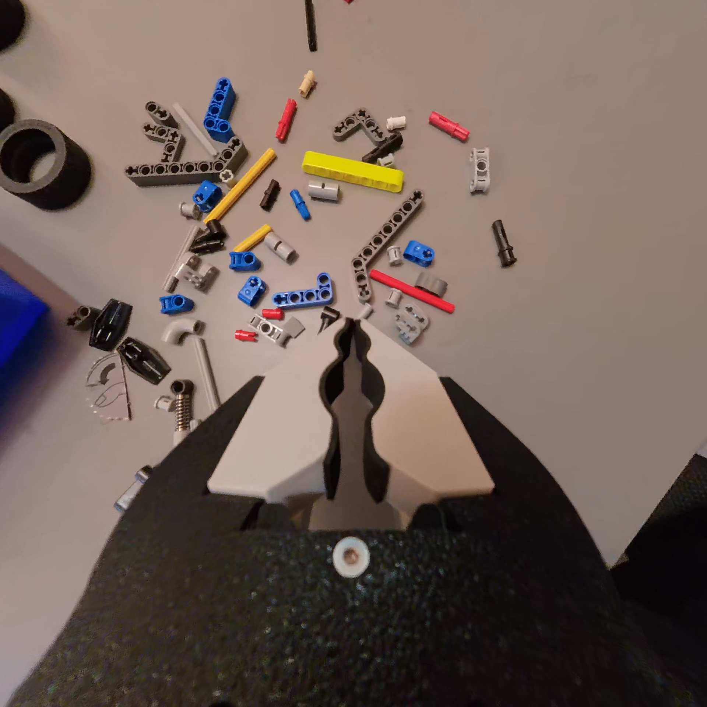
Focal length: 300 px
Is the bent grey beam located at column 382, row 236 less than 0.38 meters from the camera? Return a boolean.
true
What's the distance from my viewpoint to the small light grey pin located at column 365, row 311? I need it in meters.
roughly 0.156 meters
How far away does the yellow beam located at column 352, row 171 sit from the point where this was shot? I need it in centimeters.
roughly 15.7 centimeters
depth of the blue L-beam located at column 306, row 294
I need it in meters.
roughly 0.154 meters
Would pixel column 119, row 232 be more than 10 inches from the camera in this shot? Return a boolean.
false
